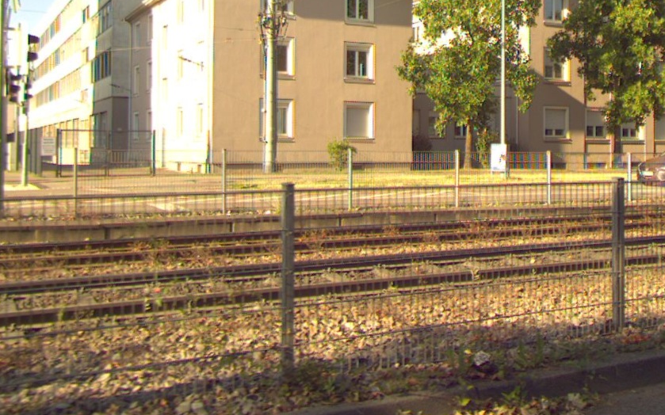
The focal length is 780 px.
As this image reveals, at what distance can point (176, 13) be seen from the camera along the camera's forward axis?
43.8 m

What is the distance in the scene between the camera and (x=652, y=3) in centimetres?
4371

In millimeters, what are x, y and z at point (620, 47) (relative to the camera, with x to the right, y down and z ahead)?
(15849, -8453, 41214)

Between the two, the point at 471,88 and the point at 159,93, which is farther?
the point at 159,93

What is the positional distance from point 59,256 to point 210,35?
29.4 metres

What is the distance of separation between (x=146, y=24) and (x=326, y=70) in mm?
16005

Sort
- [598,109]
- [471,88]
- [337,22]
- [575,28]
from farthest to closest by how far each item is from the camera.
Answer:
[598,109]
[575,28]
[337,22]
[471,88]

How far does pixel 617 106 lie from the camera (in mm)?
43177

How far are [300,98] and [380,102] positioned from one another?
14.8 ft

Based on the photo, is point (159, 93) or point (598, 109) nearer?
point (159, 93)

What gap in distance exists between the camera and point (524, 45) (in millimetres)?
47524

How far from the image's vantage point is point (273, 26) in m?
38.9

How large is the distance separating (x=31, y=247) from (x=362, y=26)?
109 ft

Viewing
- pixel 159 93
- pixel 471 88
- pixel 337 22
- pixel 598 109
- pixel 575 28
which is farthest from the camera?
pixel 598 109

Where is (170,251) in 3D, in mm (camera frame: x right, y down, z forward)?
(-2010, 507, 10140)

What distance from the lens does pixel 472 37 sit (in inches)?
1459

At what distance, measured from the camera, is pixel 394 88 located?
4210cm

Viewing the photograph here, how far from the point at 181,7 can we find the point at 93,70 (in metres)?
29.2

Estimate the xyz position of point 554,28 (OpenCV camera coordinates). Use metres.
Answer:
(12.73, -9.85, 43.13)

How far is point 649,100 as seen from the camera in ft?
144

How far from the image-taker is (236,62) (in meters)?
38.3

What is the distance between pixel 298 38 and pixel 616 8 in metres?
17.1

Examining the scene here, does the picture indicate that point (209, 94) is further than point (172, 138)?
No
